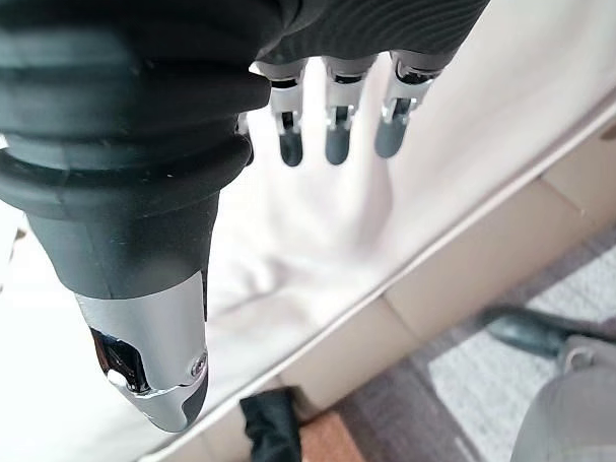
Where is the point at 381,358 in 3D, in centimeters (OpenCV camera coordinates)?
(9.7, 17.0, 42.4)

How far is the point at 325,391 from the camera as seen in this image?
450mm

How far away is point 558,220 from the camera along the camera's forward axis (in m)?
0.355

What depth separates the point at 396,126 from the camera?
163 mm

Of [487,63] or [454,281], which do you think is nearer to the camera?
[487,63]

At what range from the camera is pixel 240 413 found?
0.491m

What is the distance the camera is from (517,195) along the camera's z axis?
0.365m

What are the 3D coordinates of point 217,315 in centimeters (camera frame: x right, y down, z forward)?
(-10.2, 9.5, 35.2)

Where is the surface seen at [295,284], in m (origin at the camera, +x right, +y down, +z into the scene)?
(-0.013, 0.060, 0.350)

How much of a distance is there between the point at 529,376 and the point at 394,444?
267mm

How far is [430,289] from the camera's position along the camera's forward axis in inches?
15.61

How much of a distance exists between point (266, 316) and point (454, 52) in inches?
12.58

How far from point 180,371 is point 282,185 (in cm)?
23.0

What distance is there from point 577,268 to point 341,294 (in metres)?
0.420

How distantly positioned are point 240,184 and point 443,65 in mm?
209

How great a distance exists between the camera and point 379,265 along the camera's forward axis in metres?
0.367

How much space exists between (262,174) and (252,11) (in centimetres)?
24.2

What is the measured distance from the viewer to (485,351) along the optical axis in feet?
1.843

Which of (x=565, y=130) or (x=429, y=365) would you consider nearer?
(x=565, y=130)

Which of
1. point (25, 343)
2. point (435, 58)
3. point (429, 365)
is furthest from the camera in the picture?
point (429, 365)

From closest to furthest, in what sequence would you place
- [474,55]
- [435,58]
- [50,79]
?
1. [50,79]
2. [435,58]
3. [474,55]

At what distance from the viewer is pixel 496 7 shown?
0.244 metres

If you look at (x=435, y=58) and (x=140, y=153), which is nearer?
(x=140, y=153)
